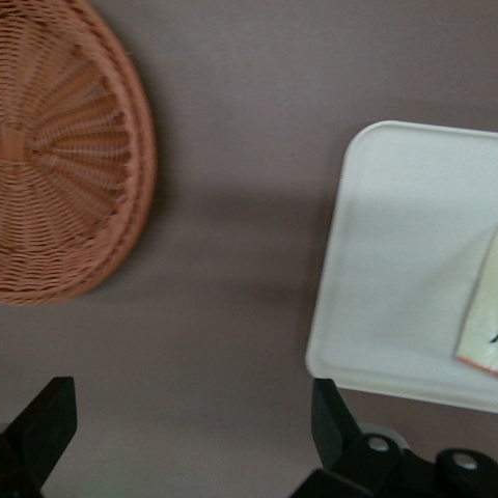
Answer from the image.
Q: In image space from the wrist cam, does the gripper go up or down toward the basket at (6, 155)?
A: up
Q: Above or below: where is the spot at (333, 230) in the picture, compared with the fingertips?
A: above
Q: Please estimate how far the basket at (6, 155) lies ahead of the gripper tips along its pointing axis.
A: 24.6 centimetres
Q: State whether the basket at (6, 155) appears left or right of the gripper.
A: left
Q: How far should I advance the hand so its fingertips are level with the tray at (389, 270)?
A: 22.2 centimetres
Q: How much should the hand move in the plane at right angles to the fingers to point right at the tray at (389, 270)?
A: right 16.9 centimetres, up 0.0 centimetres
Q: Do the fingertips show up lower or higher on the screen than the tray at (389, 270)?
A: lower
